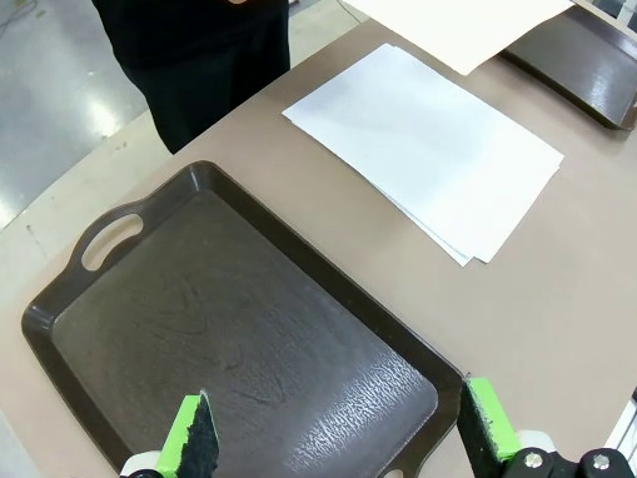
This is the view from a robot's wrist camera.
1. what is distance of pixel [149, 407] to the camera
Roughly is fine. Tell me briefly.
The distance between the lens and pixel [149, 407] is 40 cm.
2. Do you think pixel [233, 224] or pixel [124, 393] is closer to the camera? Tell me briefly.
In the comparison between pixel [233, 224] and pixel [124, 393], the closer to the camera is pixel [124, 393].
3. I need to know if pixel [94, 459] is closer than 20 cm to the camera.
no
4. Please report the distance between the lens and pixel [289, 292]. Roughly is fine. Tell me briefly.
Pixel [289, 292] appears at a camera distance of 45 cm.
